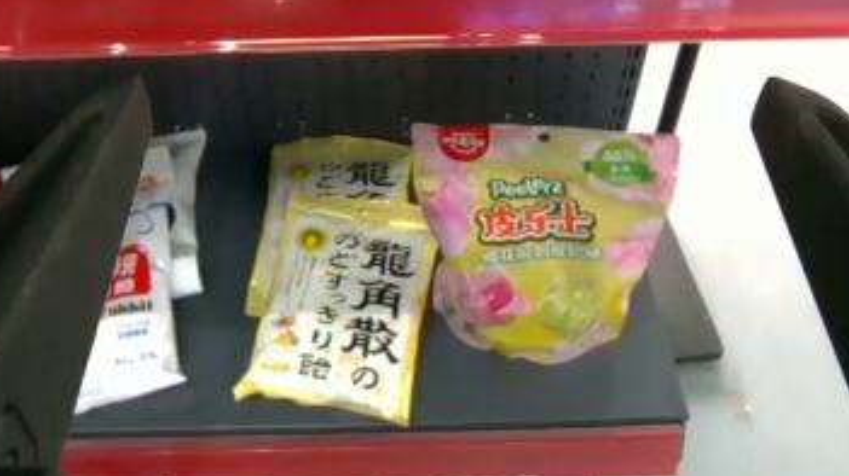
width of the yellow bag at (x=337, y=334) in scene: 4.7 in
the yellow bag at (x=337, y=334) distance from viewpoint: 24.6 in
